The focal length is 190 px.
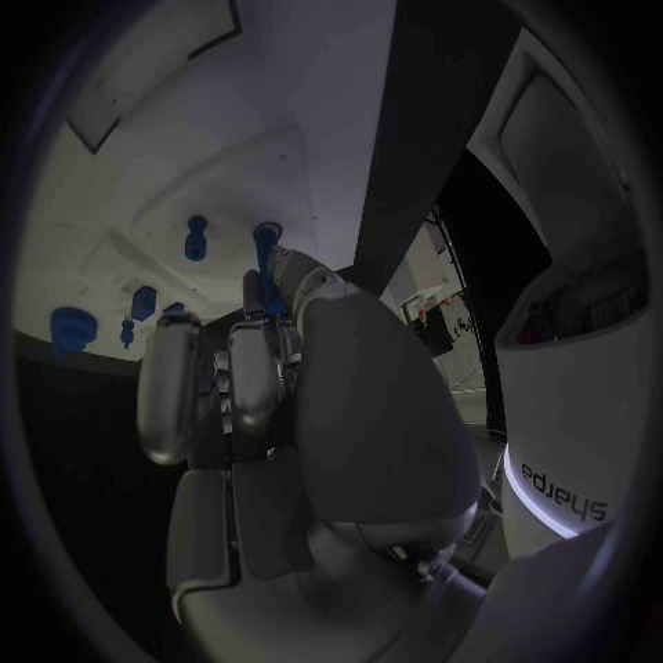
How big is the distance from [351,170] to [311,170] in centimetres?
3.0

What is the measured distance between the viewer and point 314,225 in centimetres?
15.0

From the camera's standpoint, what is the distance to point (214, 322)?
0.237m

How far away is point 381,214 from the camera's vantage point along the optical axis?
0.551ft

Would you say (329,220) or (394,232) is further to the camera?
(394,232)

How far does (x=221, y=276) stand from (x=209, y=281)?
13 mm

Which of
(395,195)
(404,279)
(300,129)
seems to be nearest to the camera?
(300,129)

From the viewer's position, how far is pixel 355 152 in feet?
0.327

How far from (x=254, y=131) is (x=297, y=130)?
0.022m

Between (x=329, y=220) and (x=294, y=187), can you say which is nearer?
(x=294, y=187)

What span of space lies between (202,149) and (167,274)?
0.316ft

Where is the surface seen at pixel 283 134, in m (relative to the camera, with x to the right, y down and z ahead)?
(-0.022, -0.081, 0.073)

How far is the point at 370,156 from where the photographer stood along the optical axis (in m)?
0.106

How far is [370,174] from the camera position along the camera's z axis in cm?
12.0

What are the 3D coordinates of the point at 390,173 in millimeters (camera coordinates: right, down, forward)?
(51, -101, 123)

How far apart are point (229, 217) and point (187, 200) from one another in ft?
0.099

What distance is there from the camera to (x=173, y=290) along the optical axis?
135mm

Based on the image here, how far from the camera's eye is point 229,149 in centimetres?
6.8

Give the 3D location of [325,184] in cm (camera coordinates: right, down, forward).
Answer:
(-0.1, -8.3, 11.6)

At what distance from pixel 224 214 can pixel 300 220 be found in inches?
2.23

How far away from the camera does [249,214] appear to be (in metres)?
0.109

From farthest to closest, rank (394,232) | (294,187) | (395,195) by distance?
(394,232)
(395,195)
(294,187)

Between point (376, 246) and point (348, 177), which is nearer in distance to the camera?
point (348, 177)
